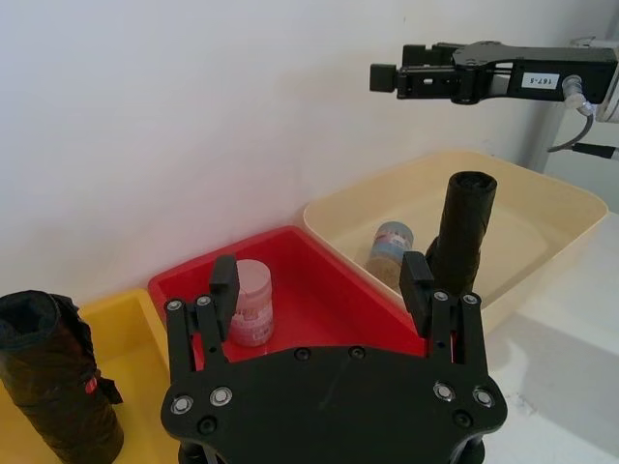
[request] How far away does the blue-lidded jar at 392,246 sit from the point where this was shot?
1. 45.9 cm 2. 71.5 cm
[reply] 1. 45.9 cm
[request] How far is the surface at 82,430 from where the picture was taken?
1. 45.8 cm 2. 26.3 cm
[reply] 2. 26.3 cm
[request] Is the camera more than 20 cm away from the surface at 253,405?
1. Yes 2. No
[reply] 2. No
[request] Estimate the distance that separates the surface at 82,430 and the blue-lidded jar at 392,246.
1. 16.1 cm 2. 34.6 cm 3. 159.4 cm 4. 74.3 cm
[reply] 2. 34.6 cm
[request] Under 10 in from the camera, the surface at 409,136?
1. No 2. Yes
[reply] 1. No
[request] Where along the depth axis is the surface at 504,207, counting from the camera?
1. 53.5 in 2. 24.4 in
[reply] 2. 24.4 in
